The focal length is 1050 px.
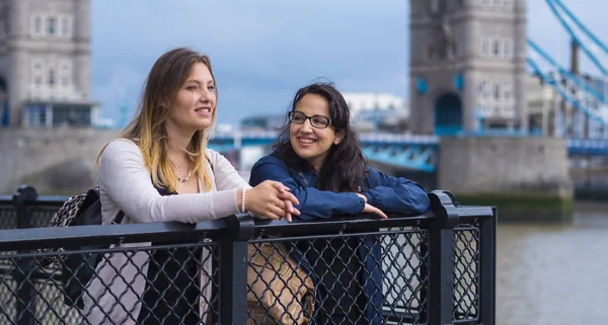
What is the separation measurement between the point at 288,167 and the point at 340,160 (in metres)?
0.15

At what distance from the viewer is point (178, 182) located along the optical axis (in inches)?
99.0

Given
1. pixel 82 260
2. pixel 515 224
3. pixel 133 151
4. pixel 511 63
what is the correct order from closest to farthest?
pixel 82 260 → pixel 133 151 → pixel 515 224 → pixel 511 63

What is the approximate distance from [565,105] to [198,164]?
53205 mm

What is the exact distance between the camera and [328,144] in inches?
109

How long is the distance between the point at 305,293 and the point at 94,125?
35002mm

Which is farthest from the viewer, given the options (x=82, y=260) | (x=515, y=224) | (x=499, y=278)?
(x=515, y=224)

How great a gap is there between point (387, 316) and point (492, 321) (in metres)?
0.26

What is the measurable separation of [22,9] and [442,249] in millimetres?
35364

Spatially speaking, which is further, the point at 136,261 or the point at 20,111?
the point at 20,111

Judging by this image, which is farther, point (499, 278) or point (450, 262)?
point (499, 278)

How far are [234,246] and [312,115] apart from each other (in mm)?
739

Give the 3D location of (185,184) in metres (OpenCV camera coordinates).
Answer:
(-0.29, 0.05, 2.54)

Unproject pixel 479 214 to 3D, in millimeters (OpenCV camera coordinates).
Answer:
(439, 129, 2613)

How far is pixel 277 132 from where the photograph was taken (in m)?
3.15

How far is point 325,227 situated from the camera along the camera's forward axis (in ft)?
7.72

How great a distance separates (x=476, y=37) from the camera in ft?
134

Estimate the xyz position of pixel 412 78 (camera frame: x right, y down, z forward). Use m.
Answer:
(4.55, -3.51, 43.72)

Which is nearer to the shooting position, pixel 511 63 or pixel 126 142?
pixel 126 142

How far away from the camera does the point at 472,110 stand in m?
41.1

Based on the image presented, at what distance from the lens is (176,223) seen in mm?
2088

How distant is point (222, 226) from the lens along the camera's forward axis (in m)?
2.13

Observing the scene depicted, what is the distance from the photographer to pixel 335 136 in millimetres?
2807
